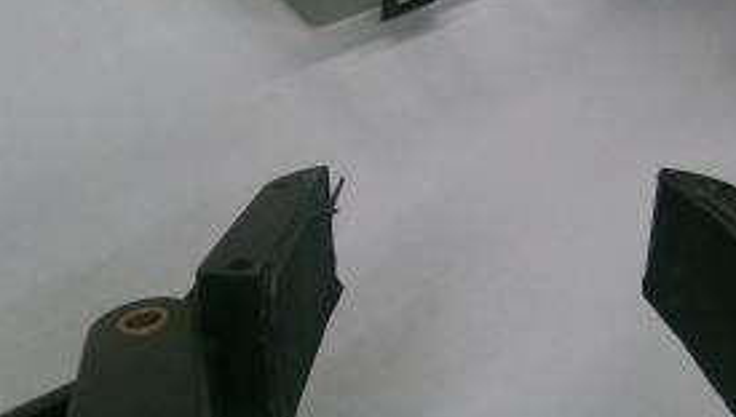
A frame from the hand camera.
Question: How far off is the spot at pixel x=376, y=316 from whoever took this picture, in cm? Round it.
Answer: 15 centimetres

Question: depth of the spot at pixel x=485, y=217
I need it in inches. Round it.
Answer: 7 inches

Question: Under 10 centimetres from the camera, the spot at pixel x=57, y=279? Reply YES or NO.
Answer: NO

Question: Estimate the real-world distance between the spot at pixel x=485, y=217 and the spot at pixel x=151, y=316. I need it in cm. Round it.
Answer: 12 centimetres

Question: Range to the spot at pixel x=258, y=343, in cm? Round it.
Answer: 7 centimetres

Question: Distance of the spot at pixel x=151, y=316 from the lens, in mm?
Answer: 76 millimetres

